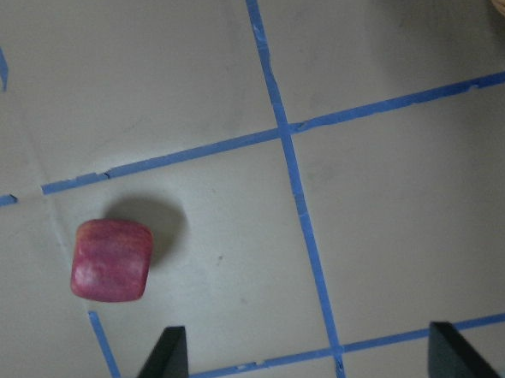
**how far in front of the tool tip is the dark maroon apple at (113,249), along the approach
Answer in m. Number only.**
0.207

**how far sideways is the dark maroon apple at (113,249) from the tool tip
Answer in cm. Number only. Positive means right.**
-16.3

